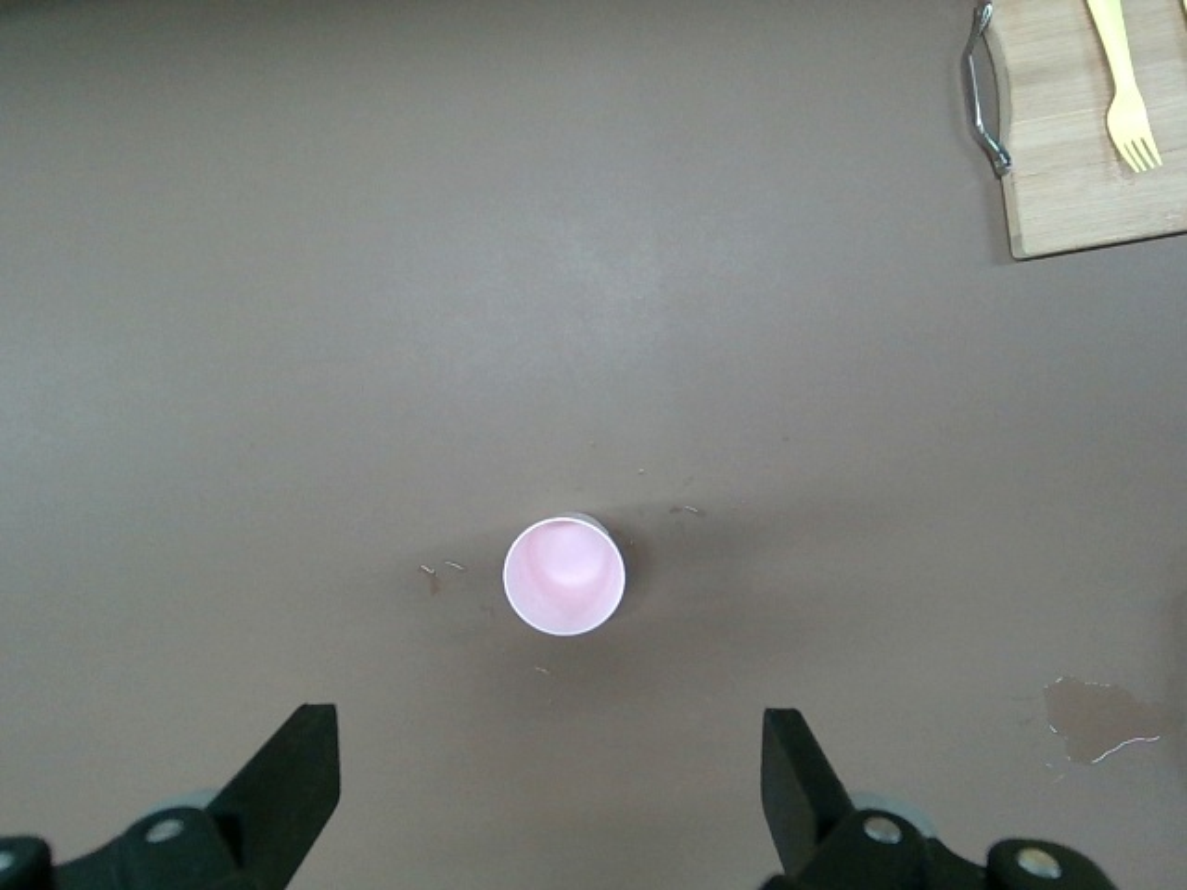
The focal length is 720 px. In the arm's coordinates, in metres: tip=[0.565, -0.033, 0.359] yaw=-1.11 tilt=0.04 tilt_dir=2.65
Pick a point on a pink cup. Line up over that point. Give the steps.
Pink cup: at (562, 570)
Where the gripper would land: (600, 483)
Offset right in the image ~ -0.028 m
Offset up in the image ~ -0.063 m
Image right, in the arm's axes = (cos(yaw), sin(yaw)) = (cos(-1.11), sin(-1.11)) = (0.445, -0.896)
Image up, in the arm's axes = (-sin(yaw), cos(yaw)) = (0.896, 0.445)
Move = offset right * image right + offset up * image up = -0.028 * (0.445, -0.896) + (-0.063) * (0.896, 0.445) = (-0.069, -0.003) m
Goal = tip + move = (0.565, -0.033) + (-0.069, -0.003) = (0.496, -0.036) m
Distance to move = sqrt((-0.069)**2 + (-0.003)**2) = 0.069 m
Lined up before the move (within 0.02 m)? 0.069 >= 0.02, so no
